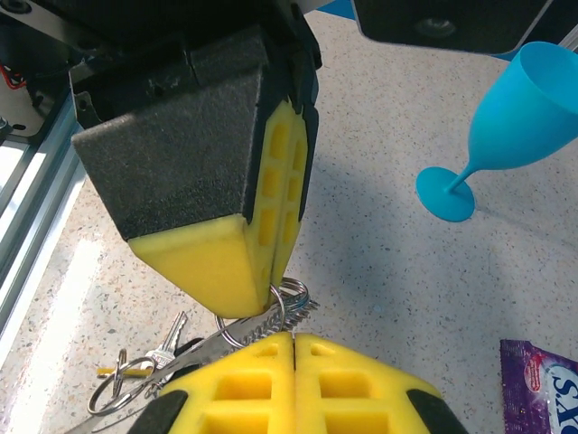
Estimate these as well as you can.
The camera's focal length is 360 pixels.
Query: Do I correct left or right to get aligned with the blue goblet? Answer in a sentence.
Result: For alignment with the blue goblet, the direction of travel is right.
Query: Camera frame question: should the TCP go up or down to point at the blue goblet? Answer in a sentence.
Result: In my own camera frame, to point at the blue goblet I have to go up.
Query: how far till the fingertips are even with the blue goblet
A rough figure will do. Answer in a sentence.
Result: The approach depth from the fingertips to the blue goblet is about 22 cm.
